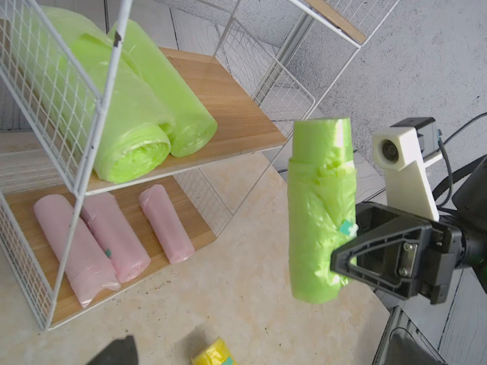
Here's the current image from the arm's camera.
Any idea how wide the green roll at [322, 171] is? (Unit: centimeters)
4.7 cm.
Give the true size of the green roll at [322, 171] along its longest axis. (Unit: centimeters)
12.4 cm.
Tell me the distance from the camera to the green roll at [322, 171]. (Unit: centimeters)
18.6 cm.
